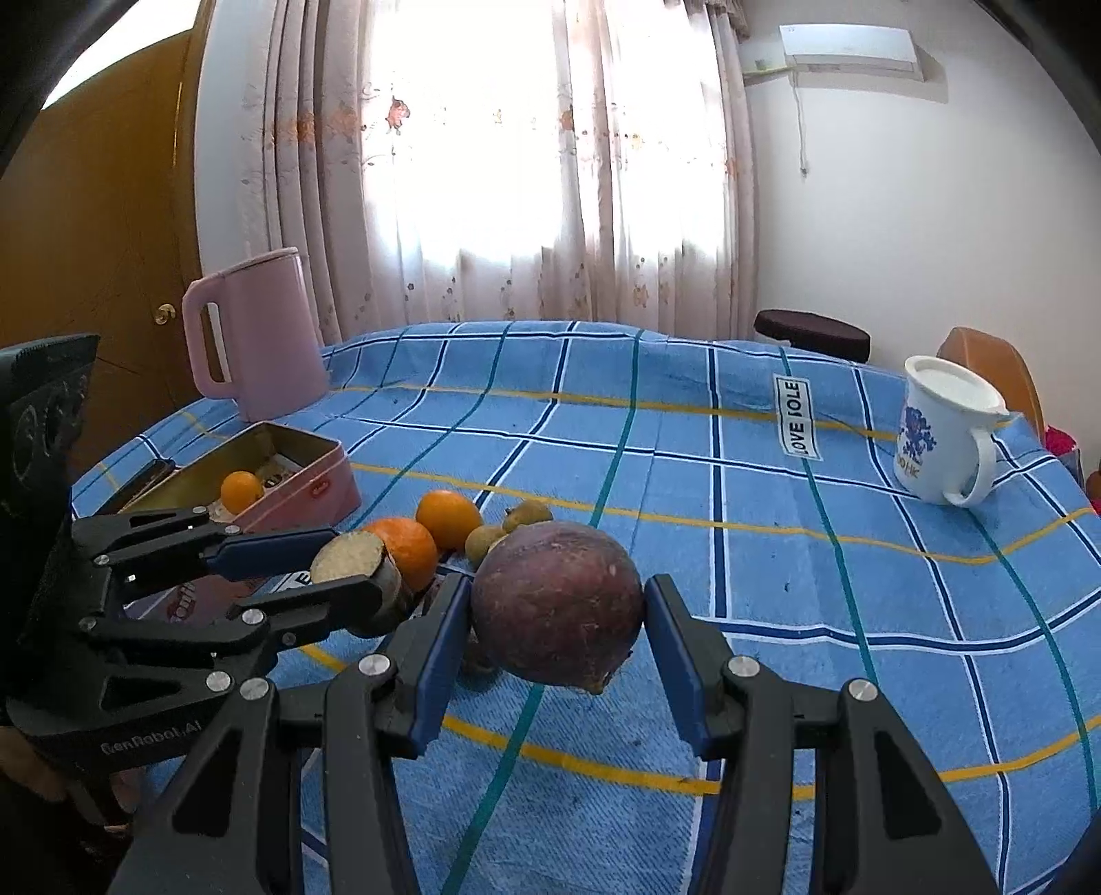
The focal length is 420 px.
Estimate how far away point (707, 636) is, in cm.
8.6
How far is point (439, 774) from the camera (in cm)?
12.4
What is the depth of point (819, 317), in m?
1.787
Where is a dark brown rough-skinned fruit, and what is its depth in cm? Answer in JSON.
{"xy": [556, 597], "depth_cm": 9.8}
